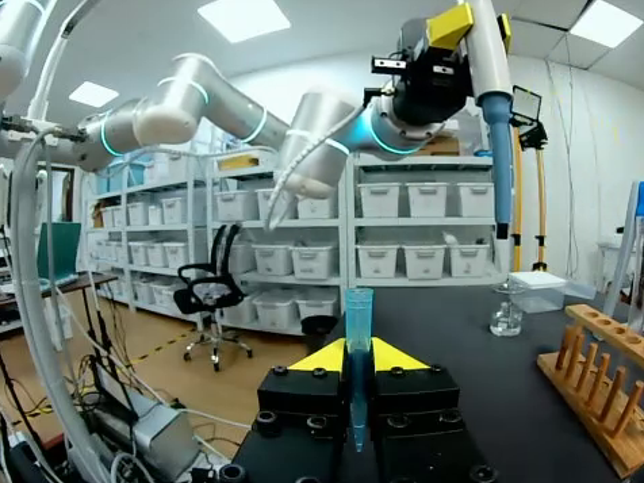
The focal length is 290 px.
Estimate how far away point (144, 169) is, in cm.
254.3
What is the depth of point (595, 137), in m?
2.052
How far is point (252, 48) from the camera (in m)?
2.187
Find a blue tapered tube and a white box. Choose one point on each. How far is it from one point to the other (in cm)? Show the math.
Blue tapered tube: pixel (494, 103), depth ≈ 14.6 cm
White box: pixel (425, 259), depth ≈ 186.1 cm
Gap across the image ≈ 41.9 cm
Depth gap = 186.1 − 14.6 = 171.5 cm
Total distance = √(gap across the image² + depth gap²) = √(41.9² + 171.5²) = 176.5 cm
